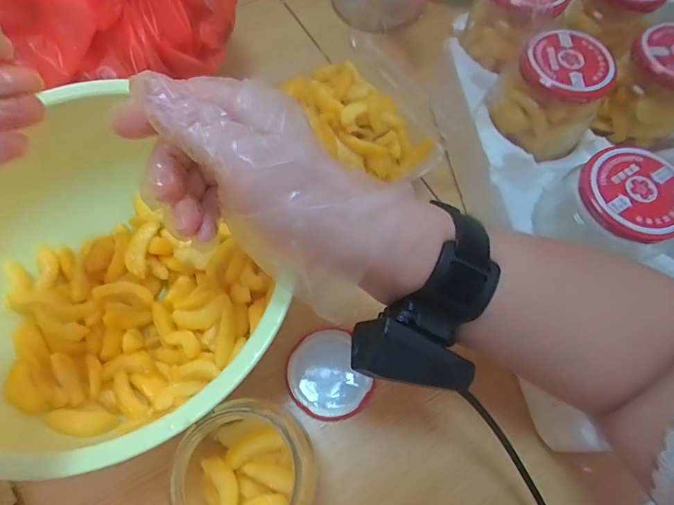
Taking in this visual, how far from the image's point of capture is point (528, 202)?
1.163 feet

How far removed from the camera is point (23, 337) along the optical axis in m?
0.33

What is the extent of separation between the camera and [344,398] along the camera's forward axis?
34.8 cm

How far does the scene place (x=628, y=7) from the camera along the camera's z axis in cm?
40.7

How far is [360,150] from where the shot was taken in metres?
0.39

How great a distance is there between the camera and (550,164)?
37.5cm

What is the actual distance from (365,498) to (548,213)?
25.8cm

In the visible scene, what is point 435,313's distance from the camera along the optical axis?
9.55 inches

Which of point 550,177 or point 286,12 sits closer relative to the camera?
point 550,177

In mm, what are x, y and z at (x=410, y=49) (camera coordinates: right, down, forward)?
(87, -241, 521)

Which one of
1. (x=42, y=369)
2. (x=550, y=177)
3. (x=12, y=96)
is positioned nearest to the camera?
(x=12, y=96)

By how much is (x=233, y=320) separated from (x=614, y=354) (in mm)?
248

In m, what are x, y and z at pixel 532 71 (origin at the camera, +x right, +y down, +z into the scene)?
(0.152, -0.141, 0.340)

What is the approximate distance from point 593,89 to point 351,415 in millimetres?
307

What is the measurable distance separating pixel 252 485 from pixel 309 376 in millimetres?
89

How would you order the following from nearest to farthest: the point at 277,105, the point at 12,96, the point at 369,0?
the point at 277,105 < the point at 12,96 < the point at 369,0

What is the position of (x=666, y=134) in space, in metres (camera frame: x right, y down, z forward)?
(0.295, -0.106, 0.393)

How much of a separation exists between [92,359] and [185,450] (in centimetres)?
14.3

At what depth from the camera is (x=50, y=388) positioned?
1.014 ft

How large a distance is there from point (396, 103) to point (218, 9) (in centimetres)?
17.9

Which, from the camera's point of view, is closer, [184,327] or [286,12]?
[184,327]

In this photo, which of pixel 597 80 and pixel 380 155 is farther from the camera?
pixel 380 155

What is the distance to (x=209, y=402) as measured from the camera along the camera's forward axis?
0.754 ft
